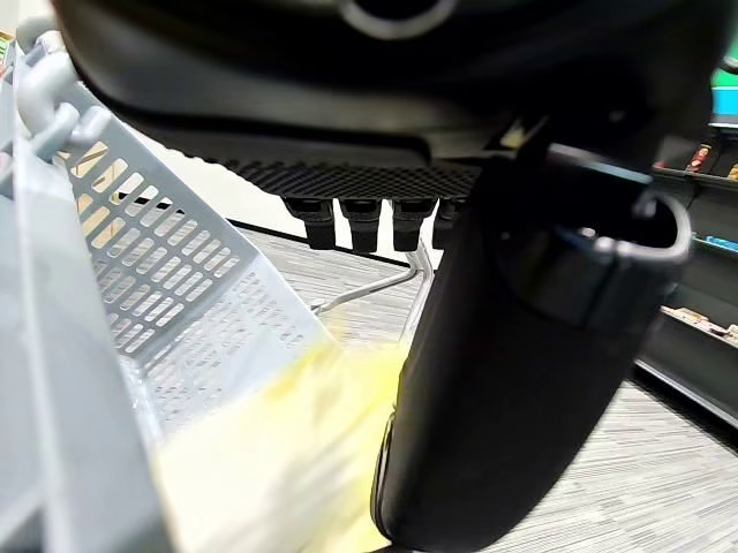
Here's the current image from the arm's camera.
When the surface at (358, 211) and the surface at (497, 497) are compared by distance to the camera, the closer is the surface at (497, 497).
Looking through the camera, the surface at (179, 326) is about 13.5 in away.
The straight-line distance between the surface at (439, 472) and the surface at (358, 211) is 3.3 in.
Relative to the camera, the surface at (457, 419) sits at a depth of 2.6 in.
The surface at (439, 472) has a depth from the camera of 3.0 in.
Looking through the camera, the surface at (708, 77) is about 1.9 in away.
